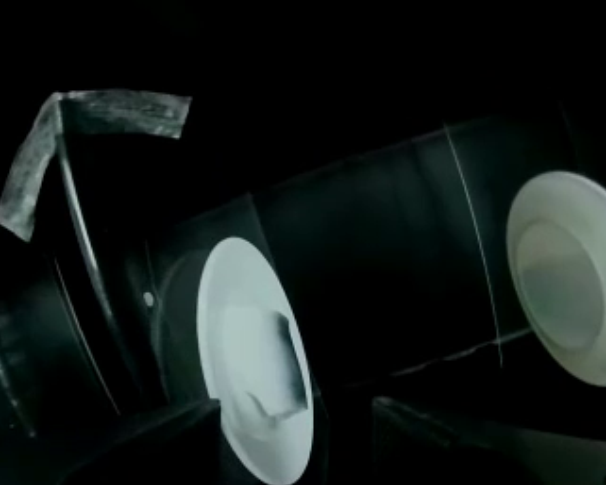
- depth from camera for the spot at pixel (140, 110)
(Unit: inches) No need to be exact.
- It's about 4 inches away.
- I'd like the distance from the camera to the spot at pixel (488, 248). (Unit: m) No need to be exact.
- 0.27 metres or so.
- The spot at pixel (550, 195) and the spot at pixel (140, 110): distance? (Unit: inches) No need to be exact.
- I get 9 inches.
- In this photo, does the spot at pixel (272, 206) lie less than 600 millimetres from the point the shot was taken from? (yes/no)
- Yes.
